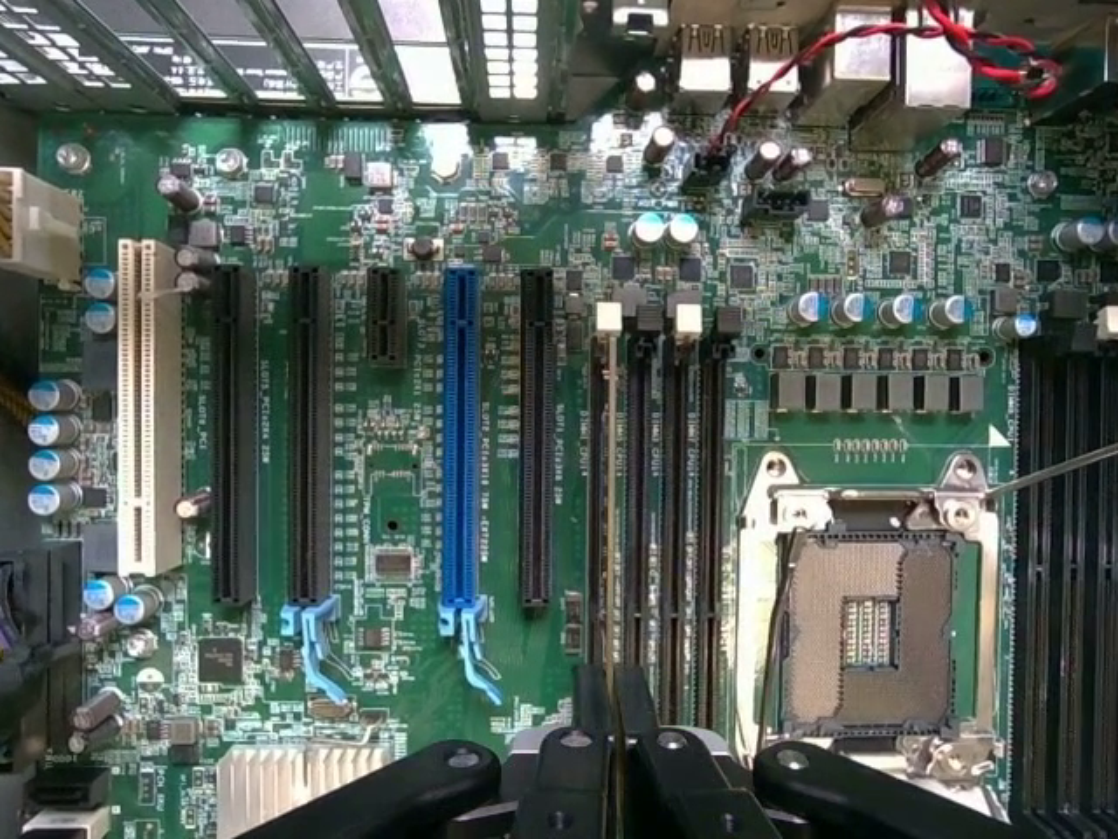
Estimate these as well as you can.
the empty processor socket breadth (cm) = 4.8
